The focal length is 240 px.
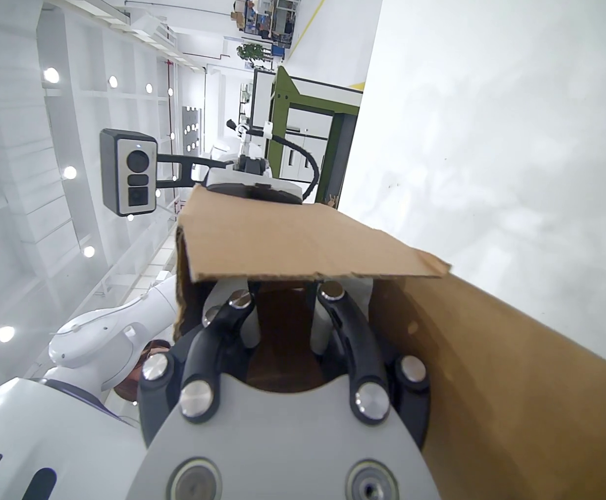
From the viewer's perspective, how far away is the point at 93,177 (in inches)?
161.08

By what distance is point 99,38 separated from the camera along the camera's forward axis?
11.663 ft

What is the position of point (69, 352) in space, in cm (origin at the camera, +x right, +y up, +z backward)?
(-38.4, -17.1, -35.4)

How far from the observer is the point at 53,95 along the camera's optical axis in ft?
10.30

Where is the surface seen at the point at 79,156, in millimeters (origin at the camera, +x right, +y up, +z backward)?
(-3983, 1653, -3707)

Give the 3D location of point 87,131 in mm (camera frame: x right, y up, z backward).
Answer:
(-3964, 2170, -3804)

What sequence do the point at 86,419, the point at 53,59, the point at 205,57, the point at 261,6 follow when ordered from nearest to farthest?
the point at 86,419
the point at 53,59
the point at 261,6
the point at 205,57

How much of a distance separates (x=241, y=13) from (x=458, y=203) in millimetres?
5769

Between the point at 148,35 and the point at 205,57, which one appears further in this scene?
the point at 205,57

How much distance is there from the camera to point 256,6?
3.73m

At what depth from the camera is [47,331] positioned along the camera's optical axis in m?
3.50

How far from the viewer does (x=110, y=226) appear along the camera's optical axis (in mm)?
4752

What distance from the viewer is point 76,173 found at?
377.6cm

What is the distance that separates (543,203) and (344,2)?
2943 mm

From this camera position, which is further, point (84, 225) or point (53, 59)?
point (84, 225)

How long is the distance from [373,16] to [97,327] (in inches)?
90.54

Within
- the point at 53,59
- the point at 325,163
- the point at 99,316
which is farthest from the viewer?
the point at 53,59

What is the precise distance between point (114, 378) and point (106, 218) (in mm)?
5749

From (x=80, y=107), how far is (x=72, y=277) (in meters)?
3.07

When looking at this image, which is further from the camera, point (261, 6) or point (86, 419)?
point (261, 6)

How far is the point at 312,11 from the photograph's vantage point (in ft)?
9.49

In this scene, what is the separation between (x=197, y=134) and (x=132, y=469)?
7.10m

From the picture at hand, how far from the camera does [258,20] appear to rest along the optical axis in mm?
3898
